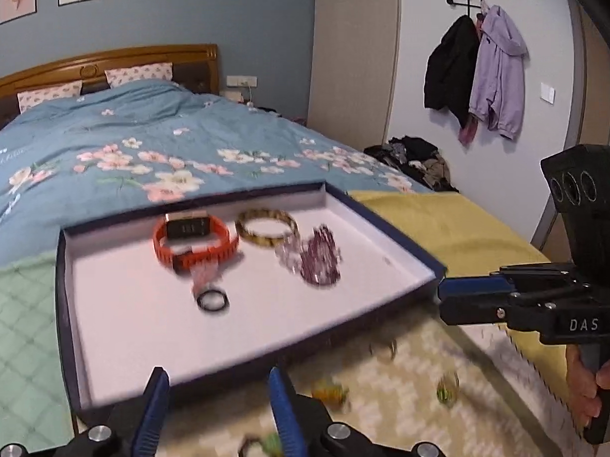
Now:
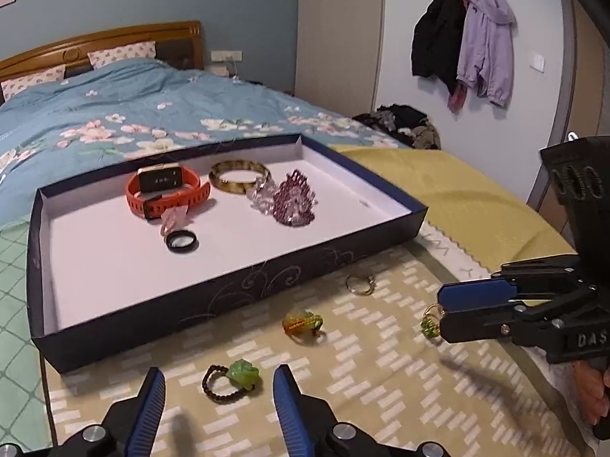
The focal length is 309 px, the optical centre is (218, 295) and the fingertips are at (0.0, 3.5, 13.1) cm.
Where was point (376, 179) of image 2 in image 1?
[399, 235]
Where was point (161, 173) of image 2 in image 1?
[189, 222]
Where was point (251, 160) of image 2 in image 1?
[277, 208]
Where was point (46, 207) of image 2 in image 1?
[69, 248]
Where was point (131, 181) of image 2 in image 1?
[158, 228]
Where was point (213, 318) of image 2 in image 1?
[245, 386]
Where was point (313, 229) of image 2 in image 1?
[340, 292]
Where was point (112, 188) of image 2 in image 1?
[137, 231]
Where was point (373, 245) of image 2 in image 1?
[395, 309]
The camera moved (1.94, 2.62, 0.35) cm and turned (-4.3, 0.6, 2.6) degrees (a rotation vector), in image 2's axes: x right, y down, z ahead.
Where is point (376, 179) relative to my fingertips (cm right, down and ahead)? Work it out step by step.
Match in image 1: (399, 235)
Lens distortion: too large to triangulate
Depth ≈ 25.5 cm
Right of the camera ≈ 15.3 cm
Down from the camera ≈ -11.3 cm
Offset = (right, down, depth) - fingertips = (15.3, -11.3, 25.5) - (0.0, 3.5, 13.1) = (15.3, -14.8, 12.4) cm
Would closing now pinch that exact spot? no
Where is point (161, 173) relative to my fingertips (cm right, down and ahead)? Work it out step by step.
Match in image 1: (189, 222)
Lens distortion: too large to triangulate
Depth ≈ 26.4 cm
Right of the camera ≈ -5.2 cm
Down from the camera ≈ -11.2 cm
Offset = (right, down, depth) - fingertips = (-5.2, -11.2, 26.4) - (0.0, 3.5, 13.1) = (-5.2, -14.7, 13.3) cm
Would closing now pinch that exact spot? no
